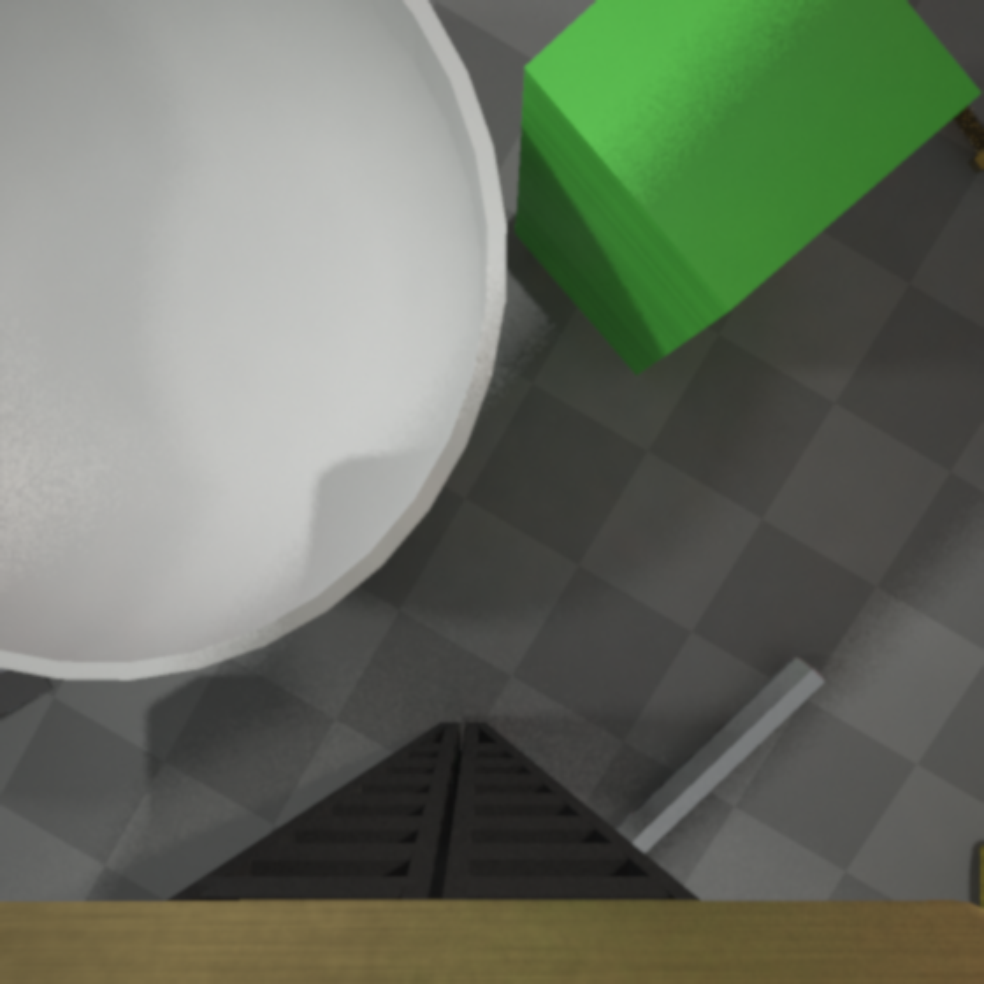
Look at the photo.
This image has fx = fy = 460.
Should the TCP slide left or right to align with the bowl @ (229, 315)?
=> left
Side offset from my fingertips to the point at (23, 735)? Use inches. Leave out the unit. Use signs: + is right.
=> -5
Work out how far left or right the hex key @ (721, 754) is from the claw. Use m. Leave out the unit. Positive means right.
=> 0.06
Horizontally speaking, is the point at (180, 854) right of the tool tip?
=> No
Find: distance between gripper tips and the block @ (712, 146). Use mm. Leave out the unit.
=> 132
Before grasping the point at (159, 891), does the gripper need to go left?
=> Yes
